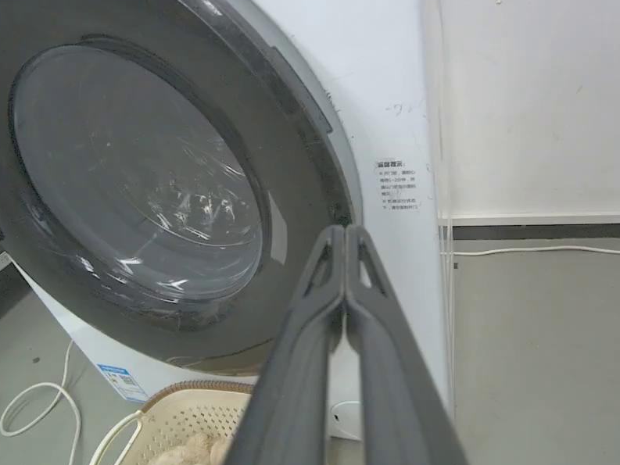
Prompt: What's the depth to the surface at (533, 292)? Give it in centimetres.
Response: 77

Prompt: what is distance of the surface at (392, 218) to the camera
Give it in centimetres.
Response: 33

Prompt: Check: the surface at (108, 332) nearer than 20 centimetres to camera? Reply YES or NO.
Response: NO

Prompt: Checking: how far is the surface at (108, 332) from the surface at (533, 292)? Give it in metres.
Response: 0.77

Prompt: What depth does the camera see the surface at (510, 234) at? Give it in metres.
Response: 0.90

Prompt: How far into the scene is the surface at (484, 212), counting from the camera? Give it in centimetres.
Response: 89

